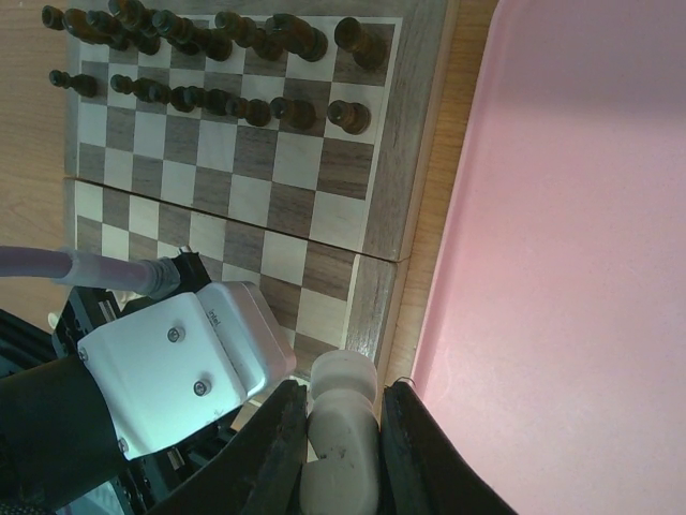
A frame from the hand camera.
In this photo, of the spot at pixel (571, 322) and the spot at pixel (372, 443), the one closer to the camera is the spot at pixel (372, 443).
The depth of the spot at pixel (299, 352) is 26.2 cm.
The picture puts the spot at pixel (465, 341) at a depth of 23.8 cm.
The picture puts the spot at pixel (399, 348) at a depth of 25.8 cm.
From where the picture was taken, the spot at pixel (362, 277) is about 23.5 cm away.
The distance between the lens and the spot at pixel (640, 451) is 20.7 cm.
